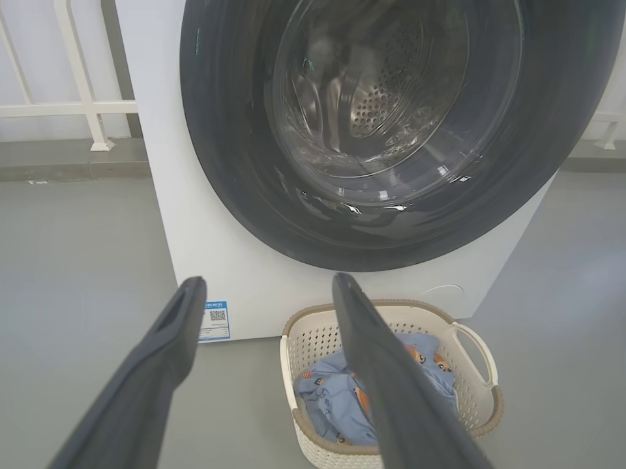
1. From the viewpoint of this shot, is point (107,72) under 600 mm away? (yes/no)
No
2. Is it point (240,69) or point (30,309) that's closer to the camera?
Point (240,69)
3. How far away does point (152,65) sit from the point where this was shot?
About 309 mm
4. 600 mm — is point (551,81) closer than that to the camera? (yes/no)
Yes
5. how far is it point (513,23) to point (30,309)
About 944 mm
